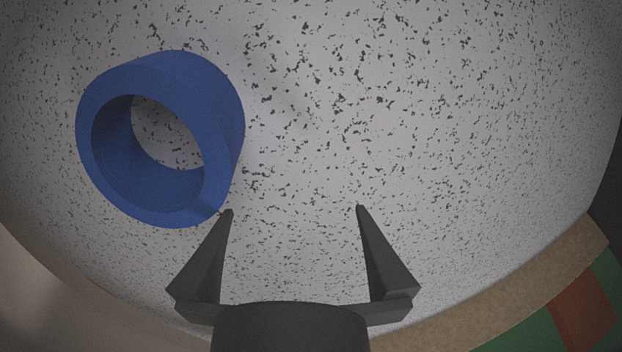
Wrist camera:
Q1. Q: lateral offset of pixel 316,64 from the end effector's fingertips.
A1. 1.5 cm right

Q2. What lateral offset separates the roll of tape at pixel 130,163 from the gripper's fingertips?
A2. 11.6 cm left

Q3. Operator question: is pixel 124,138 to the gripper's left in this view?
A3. yes

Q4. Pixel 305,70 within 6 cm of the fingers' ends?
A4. no

